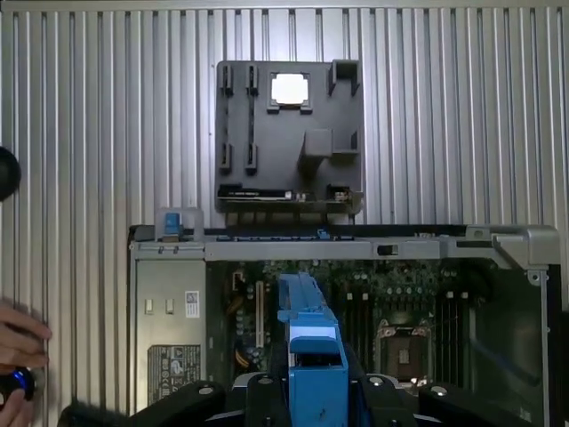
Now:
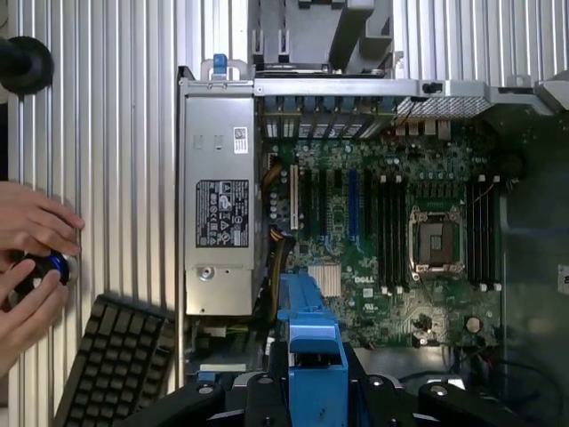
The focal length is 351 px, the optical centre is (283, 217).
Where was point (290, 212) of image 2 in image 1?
[256, 329]
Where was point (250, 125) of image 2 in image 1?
[202, 289]
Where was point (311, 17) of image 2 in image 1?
[280, 122]
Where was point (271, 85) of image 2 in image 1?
[222, 249]
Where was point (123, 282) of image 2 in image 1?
[90, 394]
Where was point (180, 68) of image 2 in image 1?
[132, 230]
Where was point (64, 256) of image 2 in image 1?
[29, 369]
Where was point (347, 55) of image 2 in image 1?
[314, 171]
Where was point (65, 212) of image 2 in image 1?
[31, 323]
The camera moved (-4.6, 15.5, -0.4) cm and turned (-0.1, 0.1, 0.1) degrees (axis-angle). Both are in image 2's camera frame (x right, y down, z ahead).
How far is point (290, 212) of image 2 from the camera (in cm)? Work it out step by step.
Same point in image 1: (256, 329)
Lens distortion: small
With the camera's turn undone = (256, 329) rotated by (0.1, -0.1, -0.1) degrees = (256, 328)
Shift in y = 328 - 212 = 116 px
Pixels from centre = 328 - 217 = 111 px
Depth = (focal length * move down - pixels from centre * move ahead) / shift = (351 * 15.5 - 111 * (-0.4)) / 116 = (5440.5 - (-44.4)) / 116 = 5484.9 / 116 = 47.3 cm
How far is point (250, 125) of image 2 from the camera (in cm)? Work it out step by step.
Same point in image 1: (202, 289)
Lens distortion: small
With the camera's turn undone = (202, 289) rotated by (0.1, -0.1, -0.1) degrees = (202, 289)
Shift in y = 289 - 125 = 164 px
Pixels from centre = 289 - 217 = 72 px
Depth = (focal length * move down - pixels from centre * move ahead) / shift = (351 * 15.5 - 72 * (-0.4)) / 164 = (5440.5 - (-28.8)) / 164 = 5469.3 / 164 = 33.3 cm
